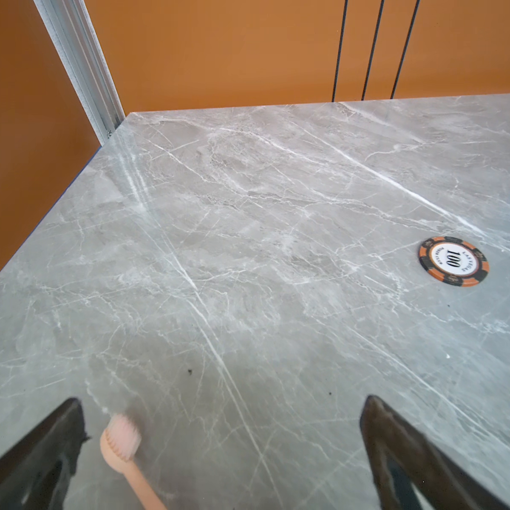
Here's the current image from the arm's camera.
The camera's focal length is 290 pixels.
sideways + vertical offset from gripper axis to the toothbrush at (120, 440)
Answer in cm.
Left: 5.2 cm, then down: 5.7 cm.
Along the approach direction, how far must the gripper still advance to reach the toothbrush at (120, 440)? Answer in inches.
1.0 in.
